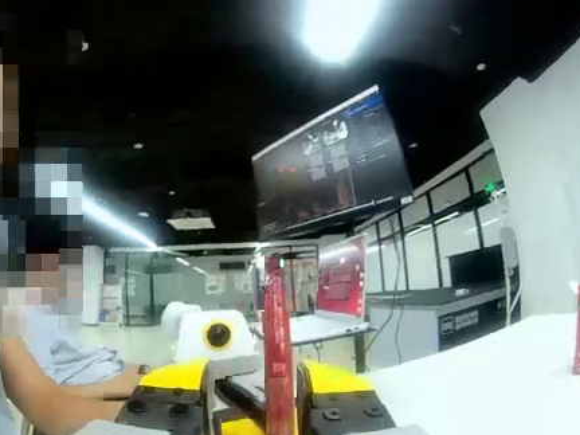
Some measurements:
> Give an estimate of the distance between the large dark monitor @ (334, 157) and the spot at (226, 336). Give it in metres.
Around 0.69 m
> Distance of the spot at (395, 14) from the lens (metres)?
Around 1.58 m
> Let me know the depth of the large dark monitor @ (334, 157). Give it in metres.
Around 0.84 m
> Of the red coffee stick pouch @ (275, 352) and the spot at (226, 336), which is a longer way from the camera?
The spot at (226, 336)
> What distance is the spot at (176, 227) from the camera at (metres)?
Around 4.99 m
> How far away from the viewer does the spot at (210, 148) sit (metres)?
Around 3.15 m
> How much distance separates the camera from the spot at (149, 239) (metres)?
Around 4.85 m
